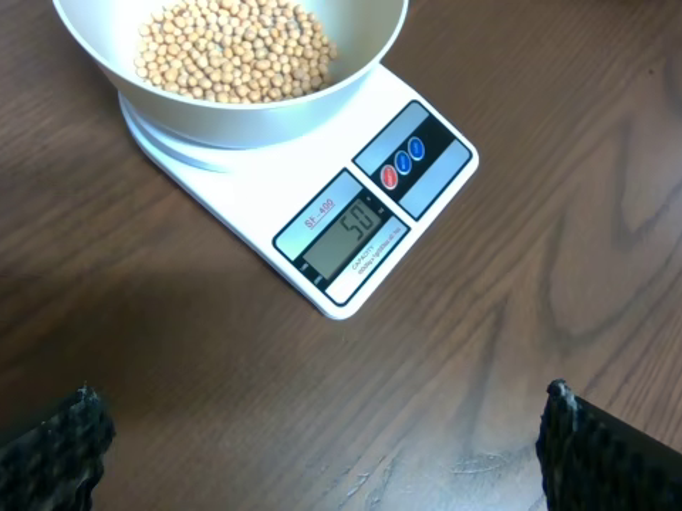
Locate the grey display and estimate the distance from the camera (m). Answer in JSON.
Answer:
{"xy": [353, 232], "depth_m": 0.272}

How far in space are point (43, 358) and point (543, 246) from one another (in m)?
0.307

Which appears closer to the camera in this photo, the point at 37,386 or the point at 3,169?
the point at 37,386

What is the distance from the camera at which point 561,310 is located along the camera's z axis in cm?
29.7

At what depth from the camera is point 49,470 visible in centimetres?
7.8

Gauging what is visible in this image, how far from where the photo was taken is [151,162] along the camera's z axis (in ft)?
0.935

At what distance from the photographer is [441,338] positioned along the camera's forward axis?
0.909 feet

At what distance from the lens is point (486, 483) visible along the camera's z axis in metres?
0.253

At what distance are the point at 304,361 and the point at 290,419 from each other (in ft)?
0.105

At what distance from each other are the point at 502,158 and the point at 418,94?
0.076 meters

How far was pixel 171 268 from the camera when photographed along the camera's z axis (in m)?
0.264

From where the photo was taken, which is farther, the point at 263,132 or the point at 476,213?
the point at 476,213

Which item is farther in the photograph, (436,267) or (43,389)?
(436,267)

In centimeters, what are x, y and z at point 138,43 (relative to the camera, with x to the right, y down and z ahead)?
(-11.7, -12.2, 26.1)

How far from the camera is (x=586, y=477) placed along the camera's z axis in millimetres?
85

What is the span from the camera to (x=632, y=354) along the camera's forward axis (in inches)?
11.60

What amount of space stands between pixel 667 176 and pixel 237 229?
0.319m

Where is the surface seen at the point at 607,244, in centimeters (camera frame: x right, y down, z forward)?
(18.3, -0.7, 31.9)
